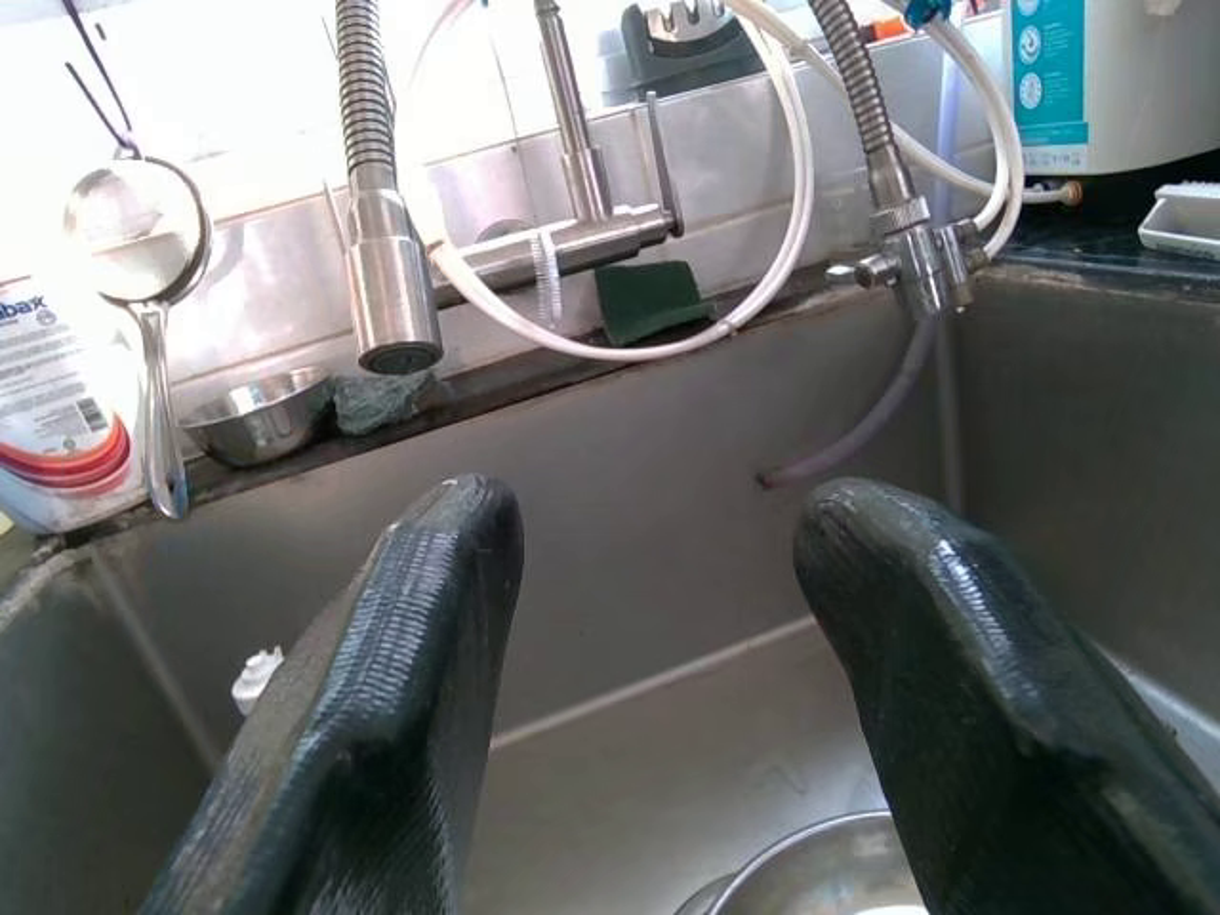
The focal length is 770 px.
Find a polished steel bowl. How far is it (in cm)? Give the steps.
Location: (269, 418)
Edge pixels: (196, 443), (330, 399)
Size in the image = sqrt((330 - 196)^2 + (443 - 399)^2) = 141 px
True size: about 7.3 cm
Distance = focal length * true size / size in the image = 770 * 7.3 / 141 = 39.9 cm
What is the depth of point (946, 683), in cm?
6.7
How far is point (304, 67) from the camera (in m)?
0.445
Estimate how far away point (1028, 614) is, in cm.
6.5
